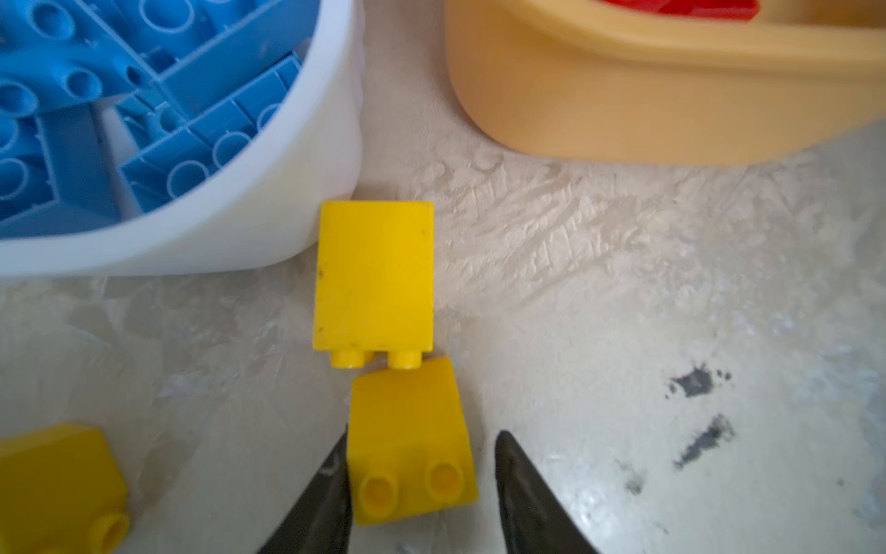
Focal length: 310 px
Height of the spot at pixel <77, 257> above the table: 0.066 m
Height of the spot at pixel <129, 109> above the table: 0.016 m
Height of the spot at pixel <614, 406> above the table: 0.000 m
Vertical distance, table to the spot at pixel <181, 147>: 0.024 m
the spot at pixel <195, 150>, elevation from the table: 0.021 m
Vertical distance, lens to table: 0.114 m
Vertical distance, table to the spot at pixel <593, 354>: 0.000 m
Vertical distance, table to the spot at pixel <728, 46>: 0.066 m
